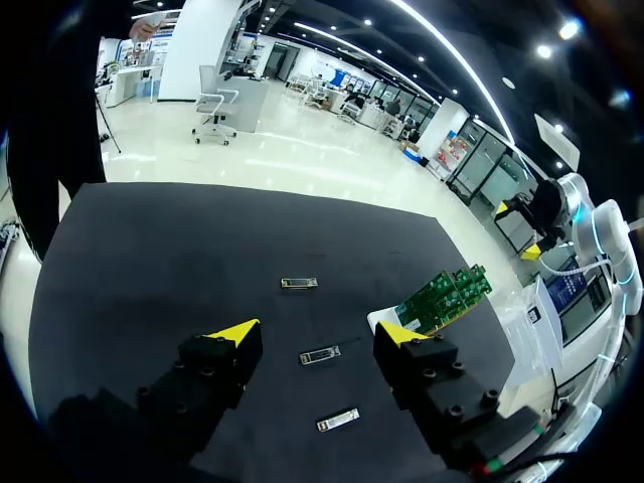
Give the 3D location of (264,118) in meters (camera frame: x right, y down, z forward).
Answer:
(-1.044, -2.203, 3.105)

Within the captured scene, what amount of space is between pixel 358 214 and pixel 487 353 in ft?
1.804

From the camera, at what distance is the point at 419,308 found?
288mm

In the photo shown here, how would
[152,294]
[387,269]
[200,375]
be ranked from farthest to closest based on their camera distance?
[387,269] > [152,294] > [200,375]

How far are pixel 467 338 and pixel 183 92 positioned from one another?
468.6 centimetres

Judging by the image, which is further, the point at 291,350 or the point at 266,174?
the point at 266,174

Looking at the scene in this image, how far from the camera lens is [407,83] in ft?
14.631

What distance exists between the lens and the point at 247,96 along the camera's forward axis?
6.741 feet

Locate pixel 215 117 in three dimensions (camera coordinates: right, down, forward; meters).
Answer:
(-1.266, -1.493, 1.909)

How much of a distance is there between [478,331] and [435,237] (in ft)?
1.196

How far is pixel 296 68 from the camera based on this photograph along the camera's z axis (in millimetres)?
4290

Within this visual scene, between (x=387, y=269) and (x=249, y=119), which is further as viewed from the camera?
(x=249, y=119)

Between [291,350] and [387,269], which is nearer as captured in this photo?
[291,350]

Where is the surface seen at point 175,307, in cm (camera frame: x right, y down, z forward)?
(-19.3, 8.1, 21.7)

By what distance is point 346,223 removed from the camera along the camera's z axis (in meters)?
0.495

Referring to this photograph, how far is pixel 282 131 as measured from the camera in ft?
9.680

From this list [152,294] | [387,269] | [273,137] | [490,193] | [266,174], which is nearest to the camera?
[152,294]

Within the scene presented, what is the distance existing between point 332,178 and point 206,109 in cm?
169.1

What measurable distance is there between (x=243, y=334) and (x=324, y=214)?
41.3 cm

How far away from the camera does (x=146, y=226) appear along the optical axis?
258mm

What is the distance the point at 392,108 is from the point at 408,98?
0.705 metres

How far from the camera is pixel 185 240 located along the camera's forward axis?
28.3cm

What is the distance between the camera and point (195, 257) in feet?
0.907
